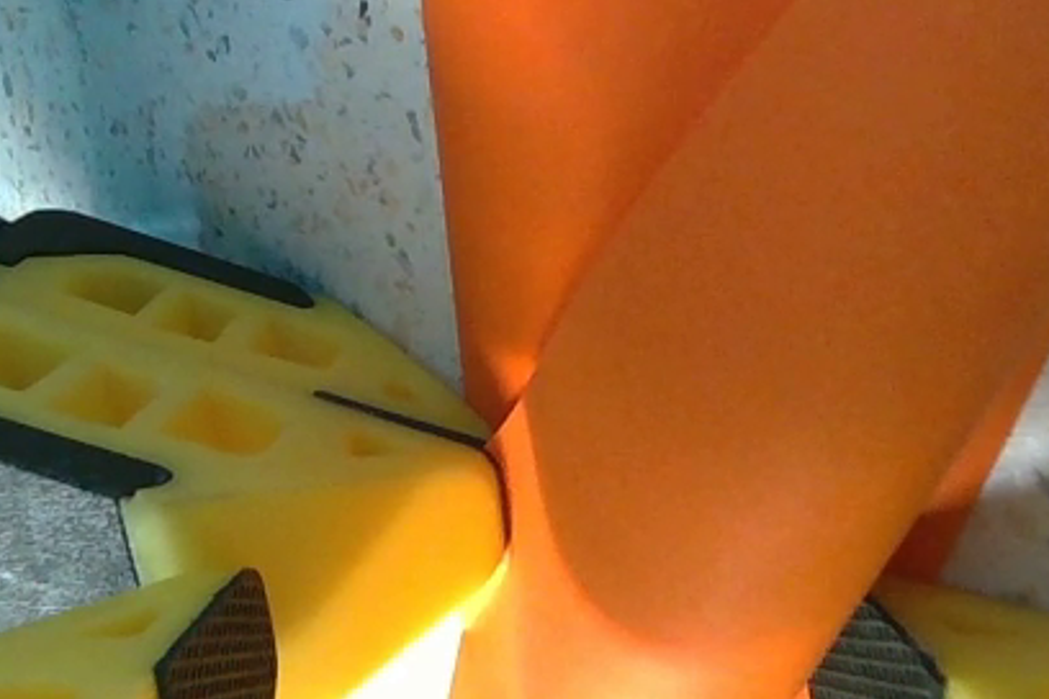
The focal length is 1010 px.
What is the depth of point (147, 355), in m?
0.108
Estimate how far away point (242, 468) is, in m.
0.095
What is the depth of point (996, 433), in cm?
7.7
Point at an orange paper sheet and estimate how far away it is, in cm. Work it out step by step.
Pixel: (798, 319)
Edge pixels: (664, 163), (995, 389)
Span in the image = √((995 - 664)² + (389 - 163)²) = 401 px
Physical span ≈ 2.9 cm
Depth = focal length · physical span / span in the image = 1010 · 2.9 / 401 = 7.3 cm
